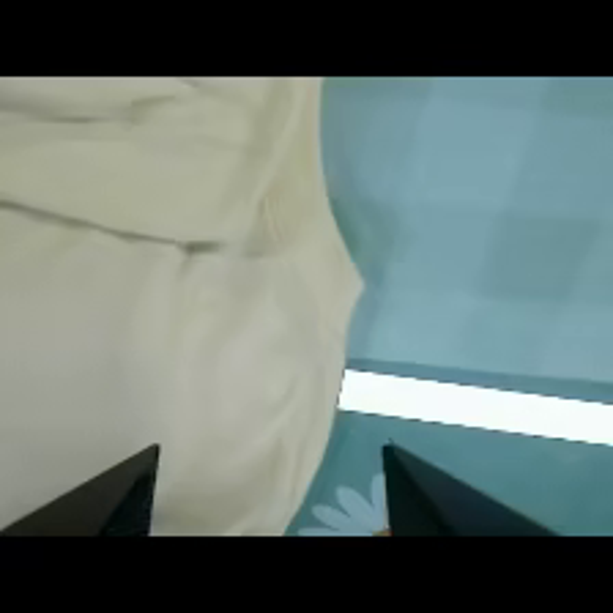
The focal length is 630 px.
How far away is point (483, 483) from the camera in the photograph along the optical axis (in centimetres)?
34.6

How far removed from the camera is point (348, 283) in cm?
27.7

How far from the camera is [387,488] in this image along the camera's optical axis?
19.2 cm

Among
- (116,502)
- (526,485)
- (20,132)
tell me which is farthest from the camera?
(526,485)

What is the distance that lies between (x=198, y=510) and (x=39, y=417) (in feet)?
0.346

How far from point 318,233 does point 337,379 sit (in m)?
0.079

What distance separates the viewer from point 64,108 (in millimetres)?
239

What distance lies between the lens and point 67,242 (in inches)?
10.68

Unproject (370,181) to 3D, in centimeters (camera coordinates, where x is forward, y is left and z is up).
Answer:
(25.0, -4.2, 6.4)

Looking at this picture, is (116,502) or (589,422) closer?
(116,502)

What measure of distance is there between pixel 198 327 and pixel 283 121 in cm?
10.3

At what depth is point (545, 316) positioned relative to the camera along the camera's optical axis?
0.929ft

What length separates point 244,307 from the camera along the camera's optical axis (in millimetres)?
287

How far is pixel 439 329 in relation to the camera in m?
0.290

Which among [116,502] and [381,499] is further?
[381,499]

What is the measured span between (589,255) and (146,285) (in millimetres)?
191

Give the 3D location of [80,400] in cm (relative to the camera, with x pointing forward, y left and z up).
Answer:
(32.4, 9.6, -3.1)

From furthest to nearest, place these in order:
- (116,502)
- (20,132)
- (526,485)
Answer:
(526,485)
(20,132)
(116,502)

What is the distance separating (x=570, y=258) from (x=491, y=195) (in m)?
0.047

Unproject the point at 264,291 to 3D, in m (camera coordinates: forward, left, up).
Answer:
(0.282, 0.001, 0.022)

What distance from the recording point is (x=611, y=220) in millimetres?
255

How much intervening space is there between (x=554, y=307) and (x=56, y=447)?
0.861 ft

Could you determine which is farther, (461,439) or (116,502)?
(461,439)
